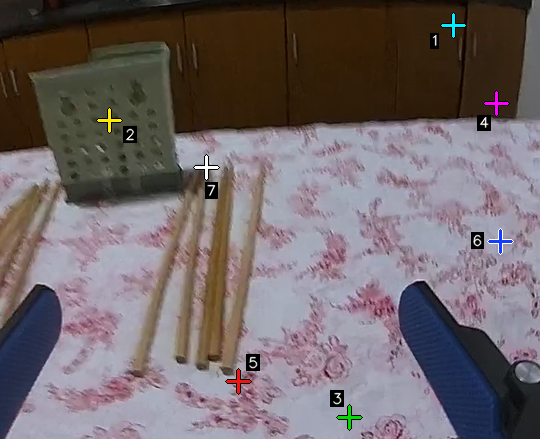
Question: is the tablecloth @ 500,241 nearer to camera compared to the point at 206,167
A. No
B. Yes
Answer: B. Yes

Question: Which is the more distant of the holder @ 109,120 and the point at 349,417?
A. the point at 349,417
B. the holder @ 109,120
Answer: B. the holder @ 109,120

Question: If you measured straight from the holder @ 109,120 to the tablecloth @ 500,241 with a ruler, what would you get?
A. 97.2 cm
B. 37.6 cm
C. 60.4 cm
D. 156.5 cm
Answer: B. 37.6 cm

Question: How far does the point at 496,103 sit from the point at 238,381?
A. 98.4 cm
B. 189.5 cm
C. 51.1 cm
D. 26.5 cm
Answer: B. 189.5 cm

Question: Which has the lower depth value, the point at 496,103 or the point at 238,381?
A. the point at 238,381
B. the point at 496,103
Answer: A. the point at 238,381

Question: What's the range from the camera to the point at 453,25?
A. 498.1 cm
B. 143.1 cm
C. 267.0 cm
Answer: B. 143.1 cm

